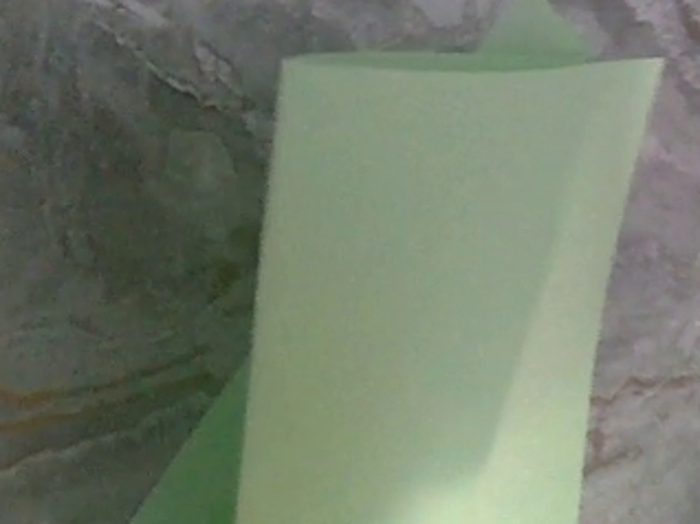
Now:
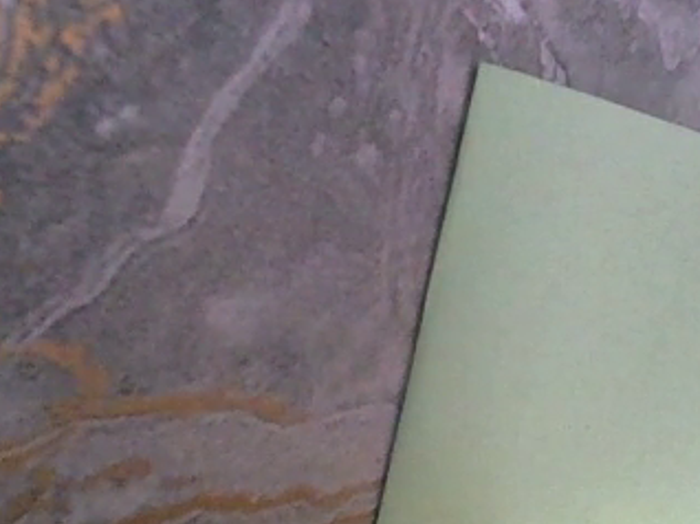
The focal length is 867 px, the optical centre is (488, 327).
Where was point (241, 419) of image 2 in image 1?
out of view
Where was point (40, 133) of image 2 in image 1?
out of view
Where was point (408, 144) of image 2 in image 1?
[54, 125]
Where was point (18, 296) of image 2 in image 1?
out of view
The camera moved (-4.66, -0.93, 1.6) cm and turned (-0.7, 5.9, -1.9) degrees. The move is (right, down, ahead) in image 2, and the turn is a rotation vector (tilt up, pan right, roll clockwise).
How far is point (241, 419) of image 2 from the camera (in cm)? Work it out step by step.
Same point in image 1: out of view, so can't triangulate
Depth ≈ 6.2 cm
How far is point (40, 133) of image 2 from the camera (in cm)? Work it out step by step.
Same point in image 1: out of view, so can't triangulate
Depth ≈ 4.5 cm
